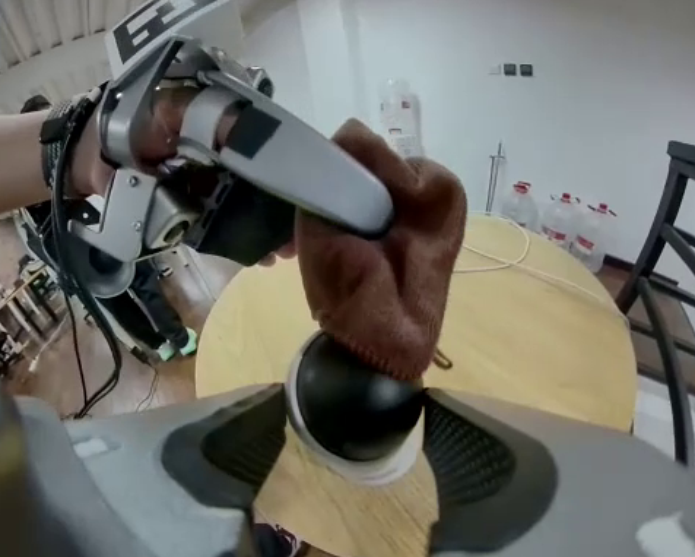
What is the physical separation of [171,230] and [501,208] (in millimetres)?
2019

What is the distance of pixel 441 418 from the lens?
69 millimetres

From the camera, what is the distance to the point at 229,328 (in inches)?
11.49

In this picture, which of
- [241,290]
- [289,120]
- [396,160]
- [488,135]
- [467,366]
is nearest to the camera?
[289,120]

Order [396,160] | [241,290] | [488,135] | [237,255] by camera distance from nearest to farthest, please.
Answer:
1. [396,160]
2. [237,255]
3. [241,290]
4. [488,135]

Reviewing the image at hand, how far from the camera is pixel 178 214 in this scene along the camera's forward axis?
0.10 meters

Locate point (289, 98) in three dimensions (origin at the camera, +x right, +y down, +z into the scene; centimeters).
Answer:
(-70.0, -216.0, 219.8)

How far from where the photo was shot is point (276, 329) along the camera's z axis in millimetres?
276

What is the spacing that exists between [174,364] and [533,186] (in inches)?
116.95

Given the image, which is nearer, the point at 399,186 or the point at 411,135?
the point at 399,186

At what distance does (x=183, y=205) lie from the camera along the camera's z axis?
4.22 inches

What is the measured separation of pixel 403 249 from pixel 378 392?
64 millimetres

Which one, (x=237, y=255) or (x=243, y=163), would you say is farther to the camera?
(x=237, y=255)

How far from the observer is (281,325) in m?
0.28

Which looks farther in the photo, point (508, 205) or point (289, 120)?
point (508, 205)

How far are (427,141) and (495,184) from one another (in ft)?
2.26

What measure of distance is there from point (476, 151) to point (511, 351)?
74.52 inches

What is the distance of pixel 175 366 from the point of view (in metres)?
1.28

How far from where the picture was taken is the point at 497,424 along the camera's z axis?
49mm

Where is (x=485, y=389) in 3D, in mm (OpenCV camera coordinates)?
(128, 103, 172)

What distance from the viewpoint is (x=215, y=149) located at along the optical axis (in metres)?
0.09

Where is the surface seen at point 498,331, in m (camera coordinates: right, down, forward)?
(0.172, 0.060, 0.219)

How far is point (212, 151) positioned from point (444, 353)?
0.825 feet
